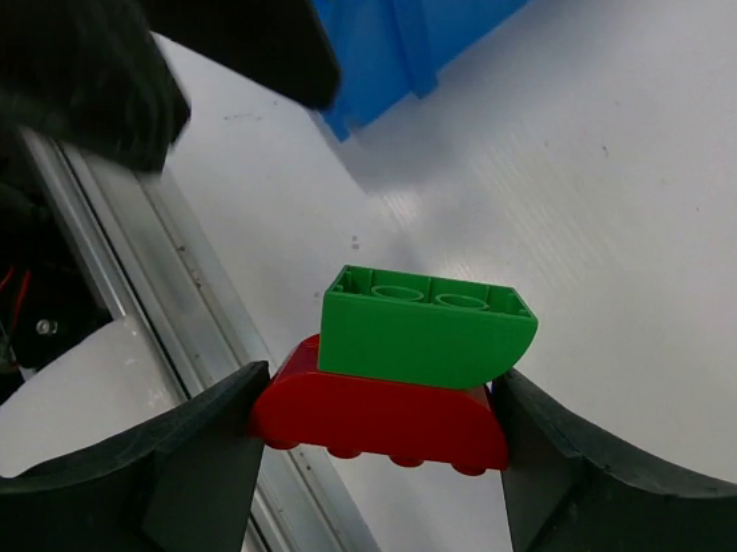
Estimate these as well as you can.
Tell me how long the green lego is, end to end. Give it in cm. Number only. -> 4.6
